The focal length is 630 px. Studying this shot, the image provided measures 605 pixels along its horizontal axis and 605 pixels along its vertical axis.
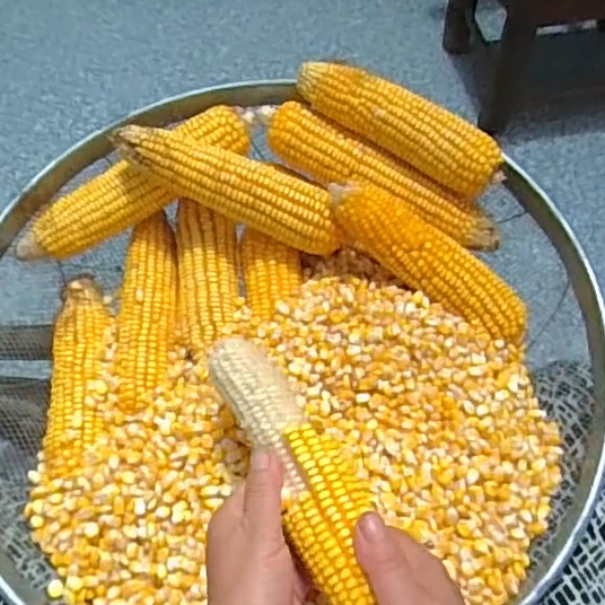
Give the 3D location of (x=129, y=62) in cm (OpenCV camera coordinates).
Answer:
(-32.8, -45.4, 120.1)

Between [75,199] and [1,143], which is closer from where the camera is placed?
[75,199]

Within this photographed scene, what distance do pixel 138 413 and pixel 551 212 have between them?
0.376 meters

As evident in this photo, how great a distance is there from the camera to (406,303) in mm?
522

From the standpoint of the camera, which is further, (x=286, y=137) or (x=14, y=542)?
(x=286, y=137)

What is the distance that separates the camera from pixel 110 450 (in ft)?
1.583

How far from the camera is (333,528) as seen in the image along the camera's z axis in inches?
13.23

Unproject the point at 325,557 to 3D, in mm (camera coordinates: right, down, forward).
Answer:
(12, 134, 334)

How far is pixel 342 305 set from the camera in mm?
531

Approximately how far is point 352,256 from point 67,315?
0.846ft

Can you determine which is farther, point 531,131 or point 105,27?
point 105,27

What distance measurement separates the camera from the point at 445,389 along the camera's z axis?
0.498 metres

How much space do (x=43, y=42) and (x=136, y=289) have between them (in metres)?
0.901

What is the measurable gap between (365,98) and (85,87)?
803 millimetres

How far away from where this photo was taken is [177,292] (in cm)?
56.8

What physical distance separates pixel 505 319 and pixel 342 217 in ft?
0.522

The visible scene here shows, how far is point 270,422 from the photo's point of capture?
0.381 m

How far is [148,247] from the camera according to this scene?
580mm

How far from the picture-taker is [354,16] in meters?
1.250

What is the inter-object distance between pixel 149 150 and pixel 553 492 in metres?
0.407

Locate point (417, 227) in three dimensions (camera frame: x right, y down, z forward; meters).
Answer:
(0.094, -0.061, 0.518)

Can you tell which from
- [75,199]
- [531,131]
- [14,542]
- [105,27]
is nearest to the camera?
[14,542]

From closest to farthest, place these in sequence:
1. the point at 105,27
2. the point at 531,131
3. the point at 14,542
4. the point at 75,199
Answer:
the point at 14,542
the point at 75,199
the point at 531,131
the point at 105,27
